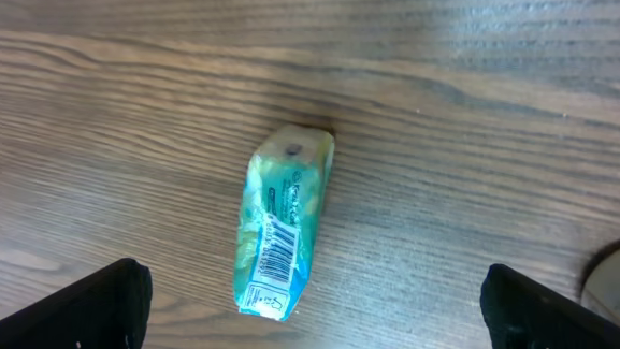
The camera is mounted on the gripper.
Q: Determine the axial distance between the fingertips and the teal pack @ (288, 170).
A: about 4.3 centimeters
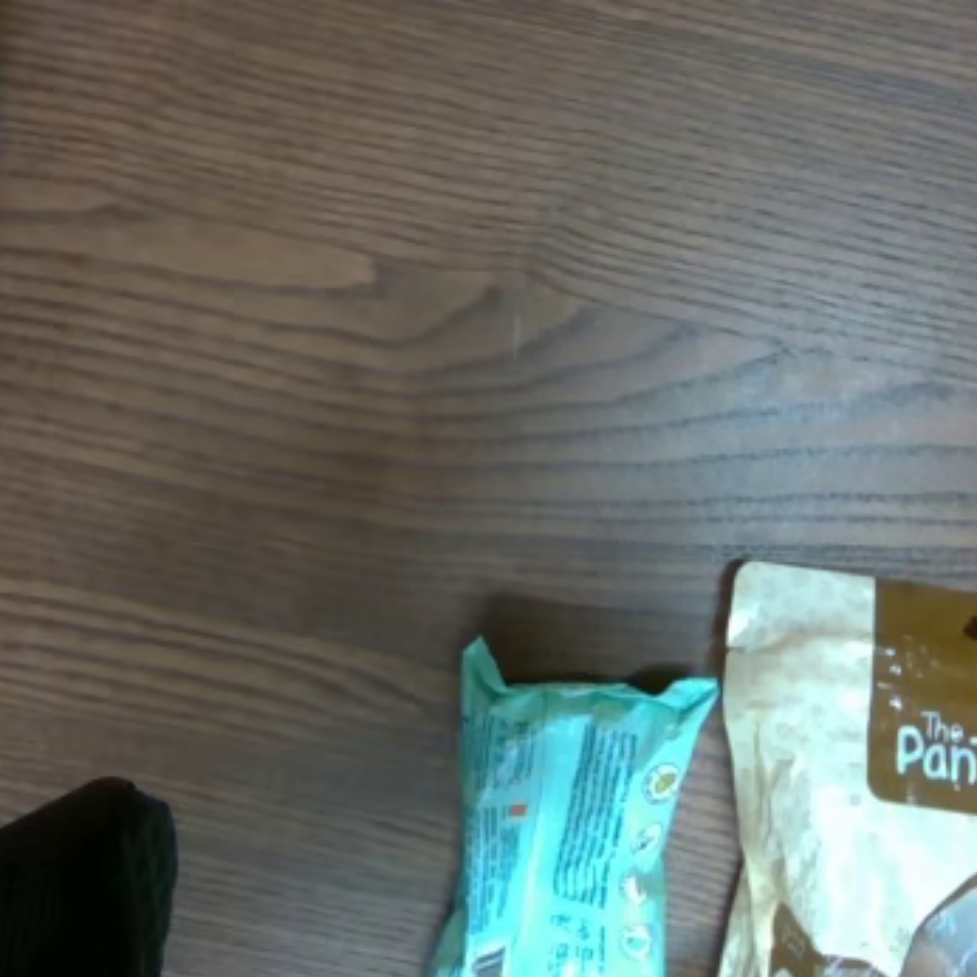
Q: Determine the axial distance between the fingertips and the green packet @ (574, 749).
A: about 13.9 centimeters
